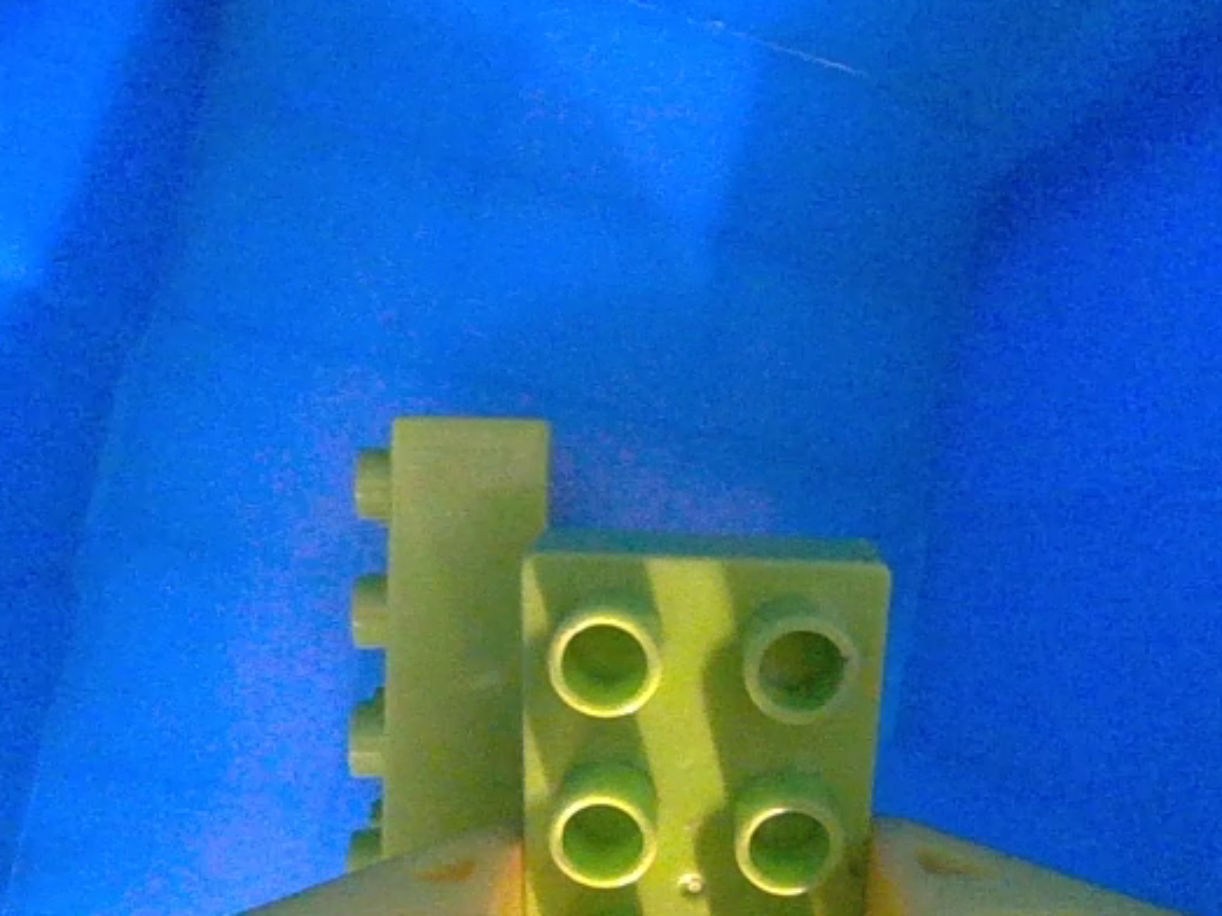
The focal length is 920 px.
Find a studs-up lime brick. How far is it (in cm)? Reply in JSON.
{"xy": [704, 671], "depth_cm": 7.7}
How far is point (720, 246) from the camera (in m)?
0.149
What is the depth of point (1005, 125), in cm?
15.2
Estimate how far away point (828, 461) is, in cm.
15.2
